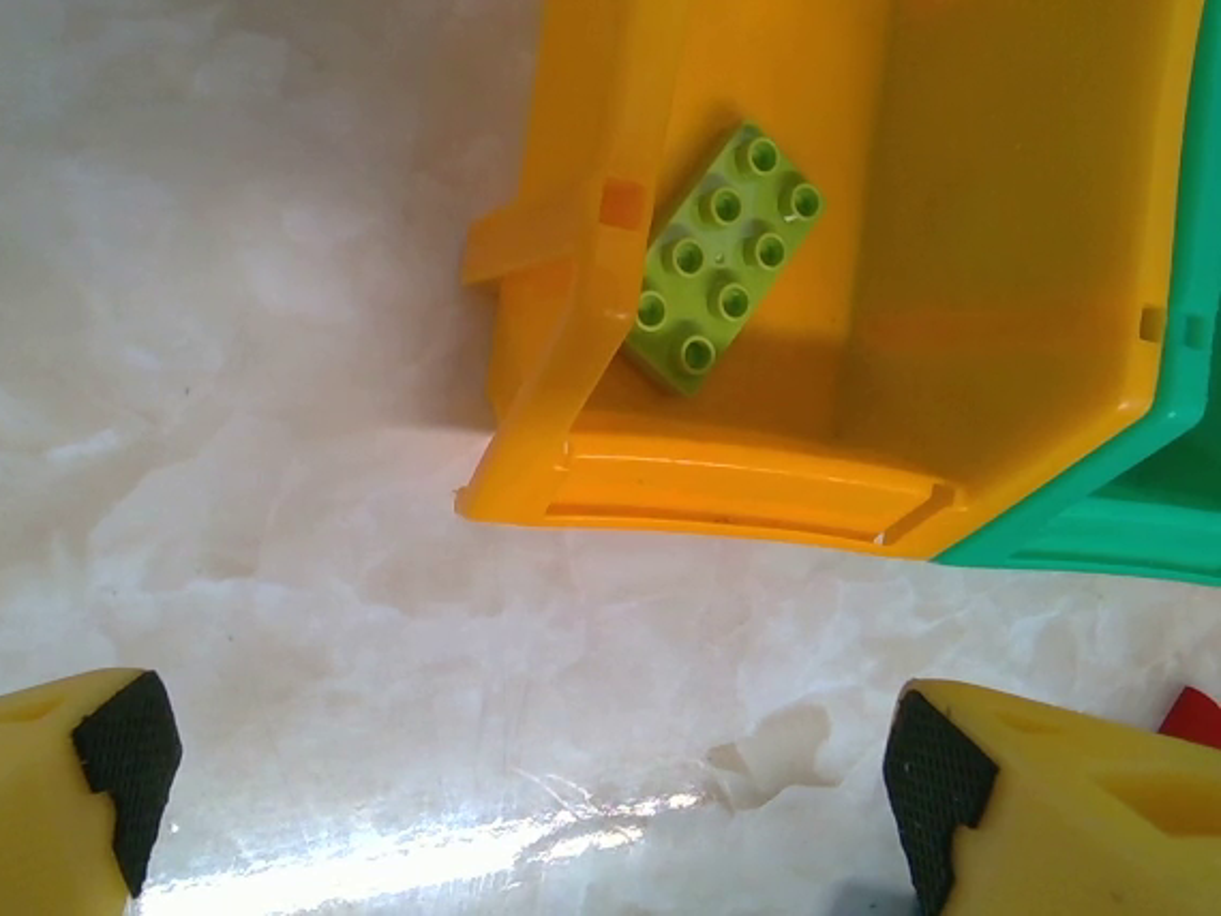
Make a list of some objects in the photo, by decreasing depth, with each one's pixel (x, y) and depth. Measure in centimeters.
- red plastic object: [1194, 718]; 28.1 cm
- green toy brick: [710, 264]; 20.3 cm

